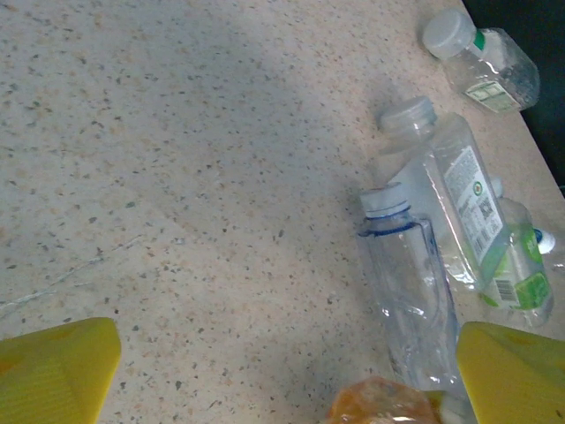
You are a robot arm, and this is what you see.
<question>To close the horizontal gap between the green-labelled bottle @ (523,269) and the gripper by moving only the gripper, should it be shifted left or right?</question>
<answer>right</answer>
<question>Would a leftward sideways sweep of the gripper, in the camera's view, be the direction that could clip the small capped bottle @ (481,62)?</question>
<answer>no</answer>
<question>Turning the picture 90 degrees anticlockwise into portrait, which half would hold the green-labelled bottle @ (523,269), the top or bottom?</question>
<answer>top</answer>
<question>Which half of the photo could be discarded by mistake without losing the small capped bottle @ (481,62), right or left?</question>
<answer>left</answer>
